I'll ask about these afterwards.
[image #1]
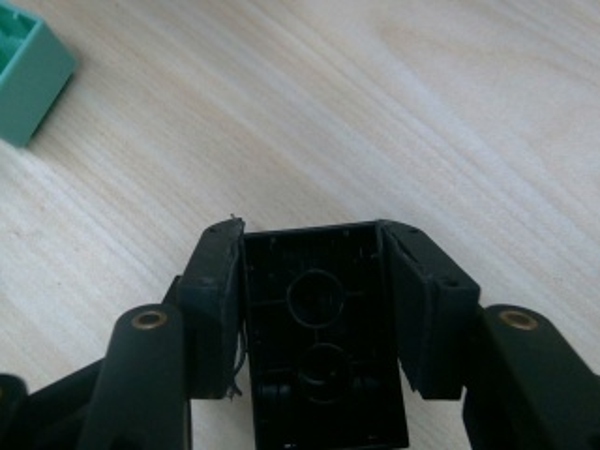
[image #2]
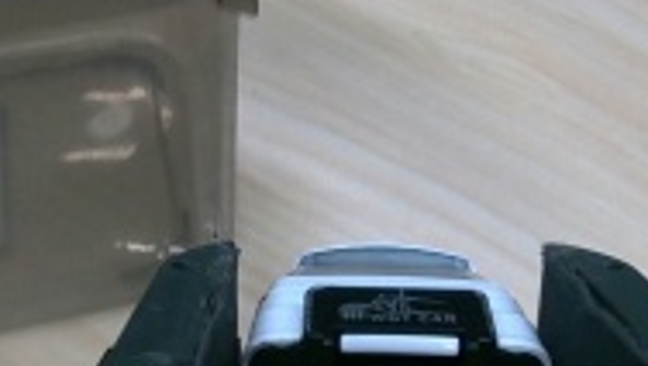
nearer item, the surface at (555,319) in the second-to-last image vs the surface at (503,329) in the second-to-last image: the surface at (503,329) in the second-to-last image
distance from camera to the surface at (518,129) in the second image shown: 283 millimetres
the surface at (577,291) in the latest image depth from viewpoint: 87 millimetres
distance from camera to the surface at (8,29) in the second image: 116 millimetres
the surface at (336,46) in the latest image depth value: 310 millimetres
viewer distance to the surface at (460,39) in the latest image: 314 millimetres
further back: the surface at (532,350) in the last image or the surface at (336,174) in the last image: the surface at (336,174) in the last image
